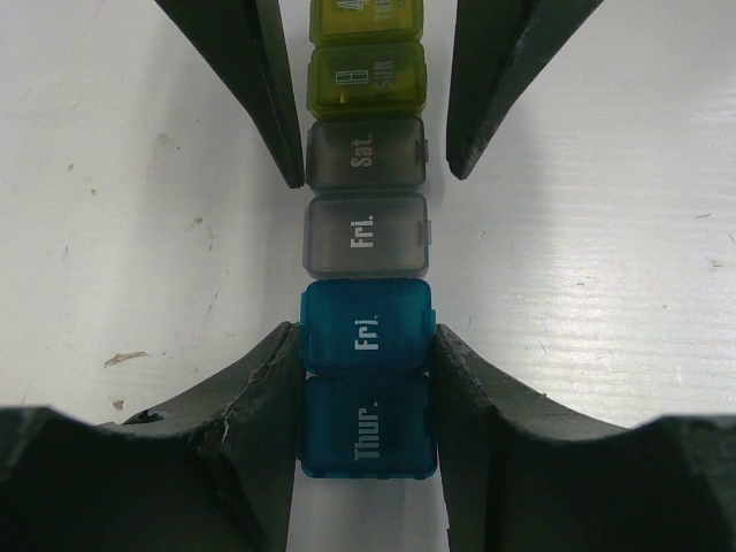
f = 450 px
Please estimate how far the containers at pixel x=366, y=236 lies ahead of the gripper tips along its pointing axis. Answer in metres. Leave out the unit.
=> 0.018
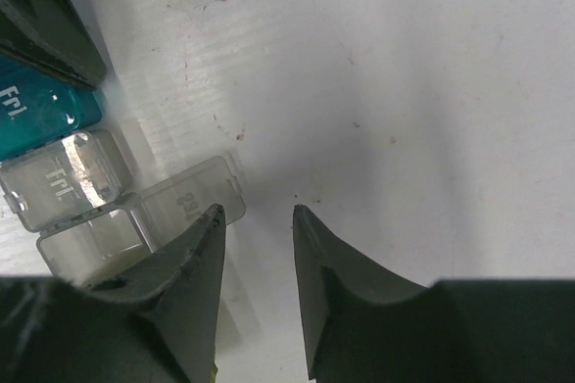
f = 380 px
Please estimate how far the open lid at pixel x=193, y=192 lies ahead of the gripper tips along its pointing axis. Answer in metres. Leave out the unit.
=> 0.013
